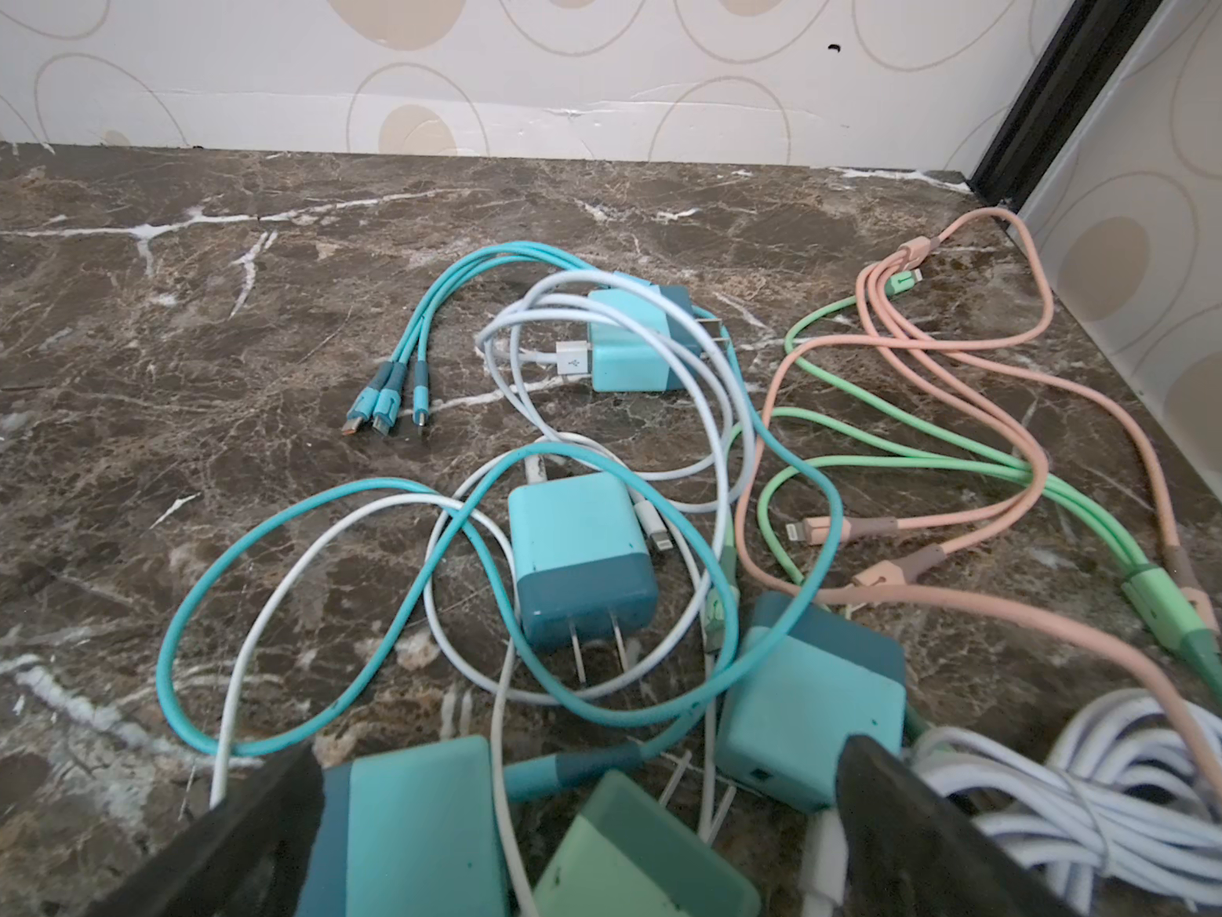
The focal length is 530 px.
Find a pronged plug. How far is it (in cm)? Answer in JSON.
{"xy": [581, 562], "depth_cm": 15.6}
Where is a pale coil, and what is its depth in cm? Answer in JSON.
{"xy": [1129, 791], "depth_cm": 14.5}
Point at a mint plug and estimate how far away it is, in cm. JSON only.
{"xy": [634, 864], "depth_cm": 11.7}
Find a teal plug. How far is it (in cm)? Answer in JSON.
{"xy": [420, 838], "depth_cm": 11.9}
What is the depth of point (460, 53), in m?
0.353
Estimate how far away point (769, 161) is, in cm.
39.5
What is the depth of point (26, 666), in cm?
16.2
